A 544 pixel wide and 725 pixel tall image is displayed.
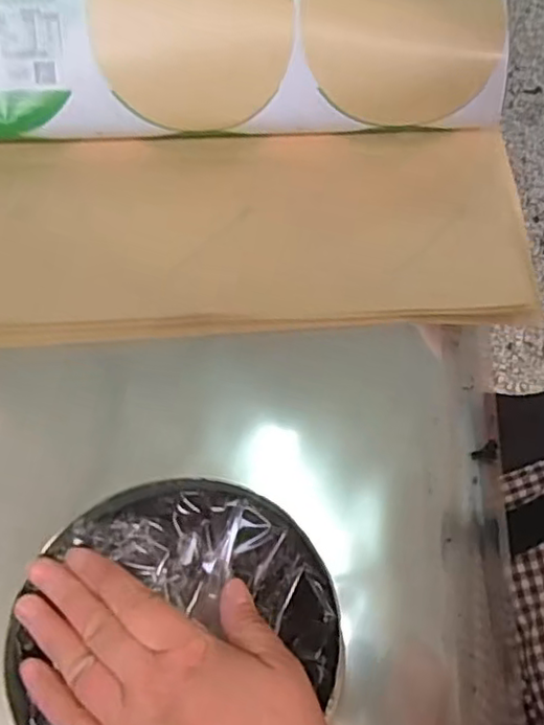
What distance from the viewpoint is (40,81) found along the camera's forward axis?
546mm

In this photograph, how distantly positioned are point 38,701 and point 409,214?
0.408m

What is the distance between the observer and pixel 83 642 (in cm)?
34.0

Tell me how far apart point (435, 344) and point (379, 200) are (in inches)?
4.97

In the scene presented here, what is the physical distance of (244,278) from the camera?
507 mm

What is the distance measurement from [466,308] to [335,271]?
0.099 m

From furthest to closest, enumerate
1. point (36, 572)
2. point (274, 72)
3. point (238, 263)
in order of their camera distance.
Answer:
point (274, 72) > point (238, 263) > point (36, 572)

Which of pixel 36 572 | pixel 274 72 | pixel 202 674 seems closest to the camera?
pixel 202 674

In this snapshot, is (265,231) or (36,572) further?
(265,231)

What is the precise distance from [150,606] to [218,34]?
1.431ft

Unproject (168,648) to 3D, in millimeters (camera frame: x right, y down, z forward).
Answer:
(-49, 138, 327)

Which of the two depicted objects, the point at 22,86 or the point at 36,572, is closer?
the point at 36,572

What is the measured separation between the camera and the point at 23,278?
50.8cm

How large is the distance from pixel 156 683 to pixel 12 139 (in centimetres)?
44.0

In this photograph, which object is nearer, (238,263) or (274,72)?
(238,263)

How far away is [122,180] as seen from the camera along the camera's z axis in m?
0.553

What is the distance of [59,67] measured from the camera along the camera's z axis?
0.546 meters

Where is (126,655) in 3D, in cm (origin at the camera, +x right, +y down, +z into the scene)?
(-7.0, 14.3, 33.1)

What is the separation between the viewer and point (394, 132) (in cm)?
55.8

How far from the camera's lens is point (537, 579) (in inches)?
16.24

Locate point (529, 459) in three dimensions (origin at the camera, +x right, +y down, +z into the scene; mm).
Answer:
(177, 67, 450)

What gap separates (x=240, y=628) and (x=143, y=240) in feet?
0.986

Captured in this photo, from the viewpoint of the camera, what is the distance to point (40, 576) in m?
0.363
